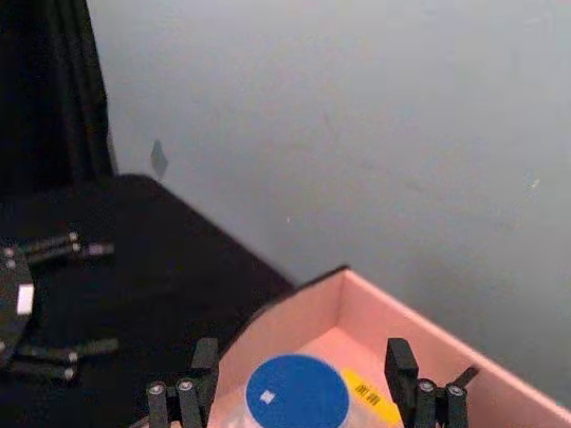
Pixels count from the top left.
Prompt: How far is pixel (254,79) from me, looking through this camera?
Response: Approx. 46.6 cm.

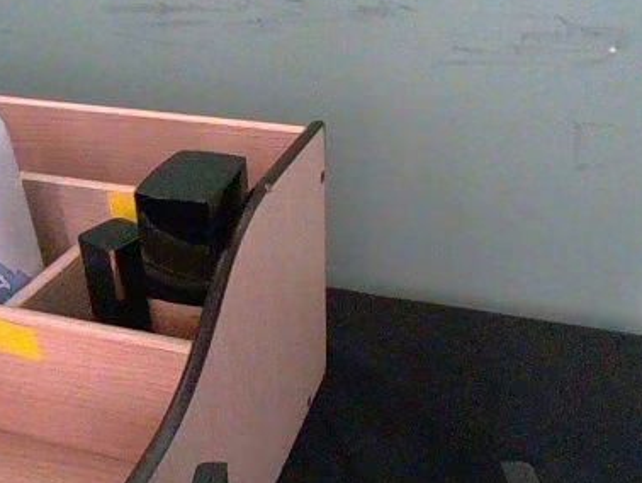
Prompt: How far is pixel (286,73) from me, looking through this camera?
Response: Approx. 37.9 cm.

